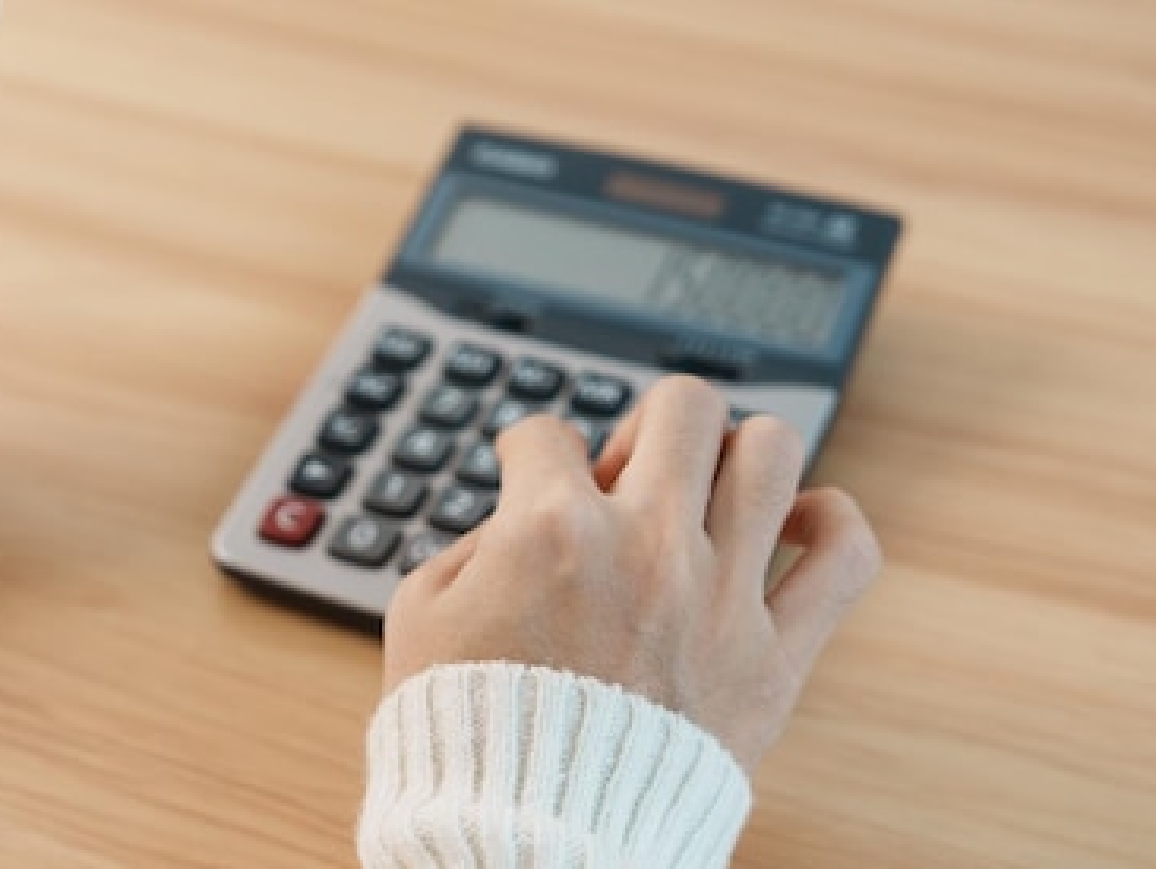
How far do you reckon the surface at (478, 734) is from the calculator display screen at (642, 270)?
approx 210 mm
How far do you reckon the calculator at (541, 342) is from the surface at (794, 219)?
approx 74 mm
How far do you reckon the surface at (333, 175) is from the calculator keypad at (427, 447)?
approx 147 mm
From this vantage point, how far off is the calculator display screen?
Looks like 972 mm.
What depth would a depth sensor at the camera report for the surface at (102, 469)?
942 mm or so.
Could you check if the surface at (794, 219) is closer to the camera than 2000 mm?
Yes.
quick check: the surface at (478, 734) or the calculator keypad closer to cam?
I'd say the surface at (478, 734).
